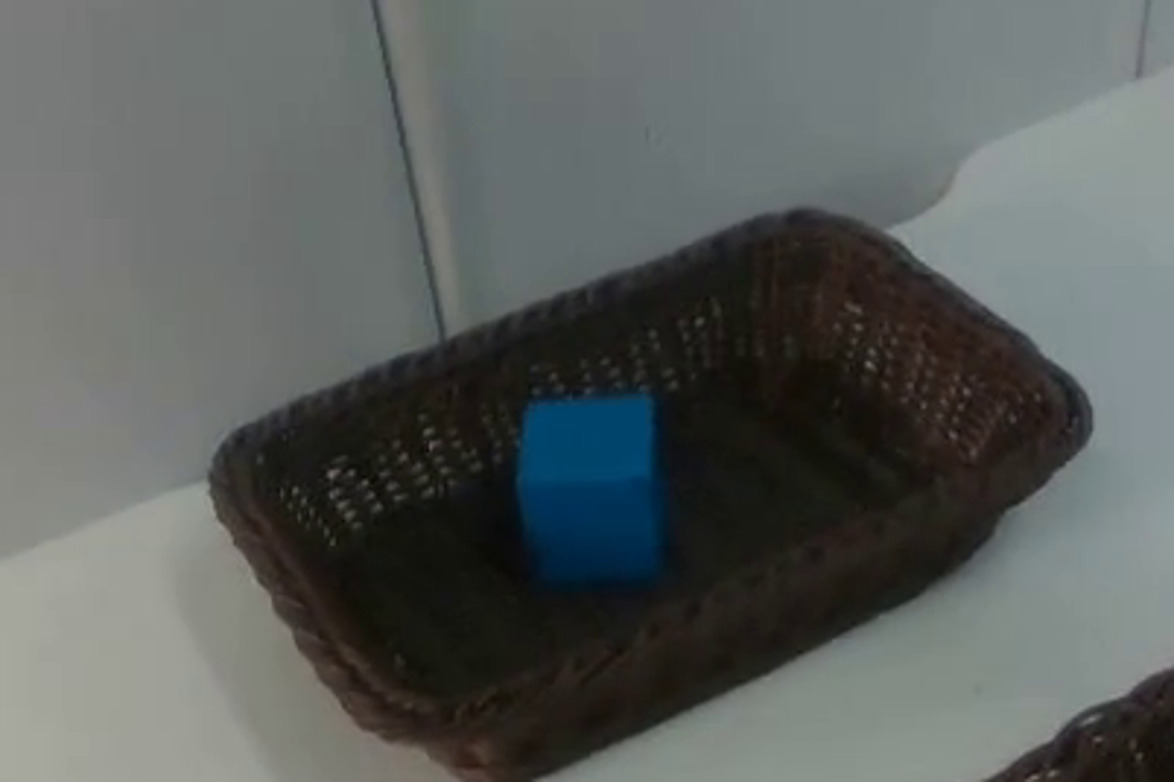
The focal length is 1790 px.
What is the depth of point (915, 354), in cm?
70.7
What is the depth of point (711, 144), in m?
0.806
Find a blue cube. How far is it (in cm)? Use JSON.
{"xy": [588, 477], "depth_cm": 63.8}
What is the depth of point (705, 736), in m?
0.640
